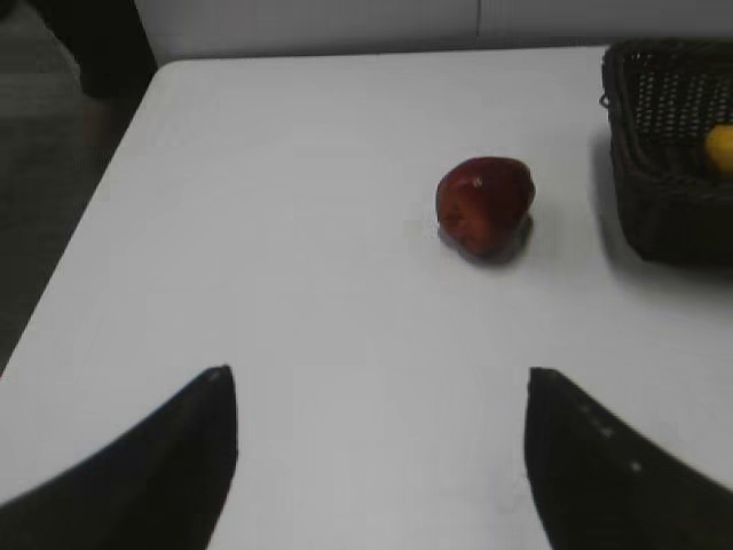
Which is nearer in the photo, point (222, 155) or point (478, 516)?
point (478, 516)

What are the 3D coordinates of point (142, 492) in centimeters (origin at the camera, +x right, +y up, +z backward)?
(-3.0, -3.1, -7.6)

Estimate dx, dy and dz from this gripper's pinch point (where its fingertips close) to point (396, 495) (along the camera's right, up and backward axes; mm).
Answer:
(14, -111, -223)

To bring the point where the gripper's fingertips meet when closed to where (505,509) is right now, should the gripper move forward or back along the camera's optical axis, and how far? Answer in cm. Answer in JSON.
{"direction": "forward", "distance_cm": 21.6}

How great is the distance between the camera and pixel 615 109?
1.462 feet

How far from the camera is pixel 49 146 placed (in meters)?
1.80

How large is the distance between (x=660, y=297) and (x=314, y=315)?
267 mm

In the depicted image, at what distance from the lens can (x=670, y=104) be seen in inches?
20.51

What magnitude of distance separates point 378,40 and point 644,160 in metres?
0.41

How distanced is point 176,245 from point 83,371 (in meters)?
0.13

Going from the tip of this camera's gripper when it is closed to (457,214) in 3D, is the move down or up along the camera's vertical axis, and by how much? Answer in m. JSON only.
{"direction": "up", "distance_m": 0.067}

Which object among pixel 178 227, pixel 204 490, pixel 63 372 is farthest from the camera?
pixel 178 227

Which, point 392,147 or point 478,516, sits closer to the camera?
point 478,516

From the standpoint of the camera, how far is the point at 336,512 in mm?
338

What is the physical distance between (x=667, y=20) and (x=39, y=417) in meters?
0.76

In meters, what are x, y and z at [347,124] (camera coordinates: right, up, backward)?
(-0.024, 0.146, -0.609)

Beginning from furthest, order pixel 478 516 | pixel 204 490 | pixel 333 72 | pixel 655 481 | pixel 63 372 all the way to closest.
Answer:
pixel 333 72 → pixel 63 372 → pixel 478 516 → pixel 204 490 → pixel 655 481

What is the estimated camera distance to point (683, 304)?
0.43m

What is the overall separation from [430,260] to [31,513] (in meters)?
0.41

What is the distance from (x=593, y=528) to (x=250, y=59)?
2.360 feet

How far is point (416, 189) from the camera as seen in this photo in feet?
1.74

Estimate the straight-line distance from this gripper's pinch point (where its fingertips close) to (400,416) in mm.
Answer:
268

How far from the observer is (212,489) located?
4.13 inches

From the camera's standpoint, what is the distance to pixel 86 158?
1.75 meters

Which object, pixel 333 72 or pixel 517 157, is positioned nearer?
pixel 517 157

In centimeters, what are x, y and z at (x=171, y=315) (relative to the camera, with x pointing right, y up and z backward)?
(-15.7, -4.4, -44.4)

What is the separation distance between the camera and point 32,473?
0.36 metres
